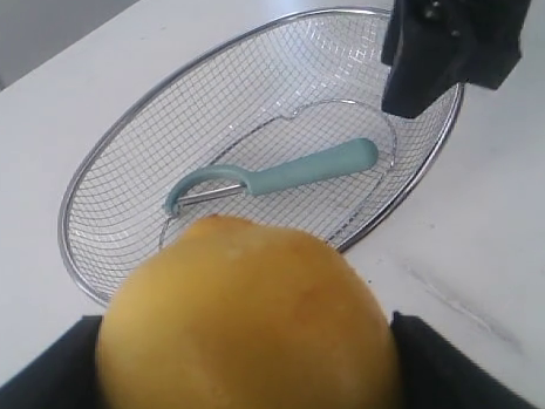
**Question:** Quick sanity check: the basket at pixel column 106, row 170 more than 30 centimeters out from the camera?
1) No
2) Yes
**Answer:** 2)

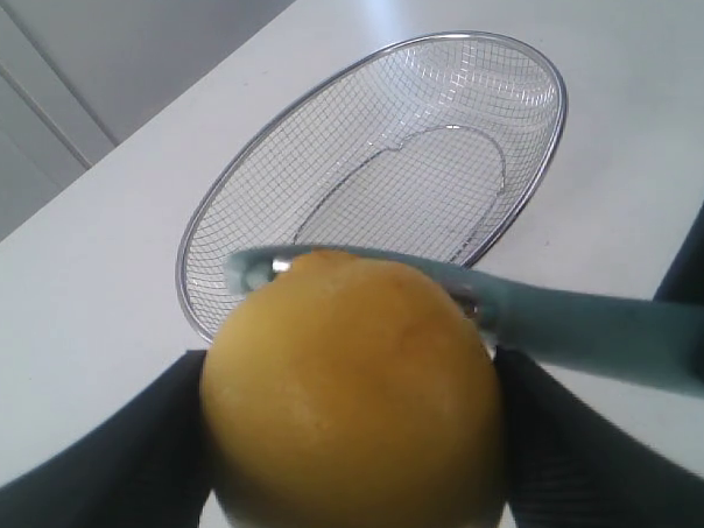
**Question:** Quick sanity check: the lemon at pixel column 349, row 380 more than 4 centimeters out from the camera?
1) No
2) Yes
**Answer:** 2)

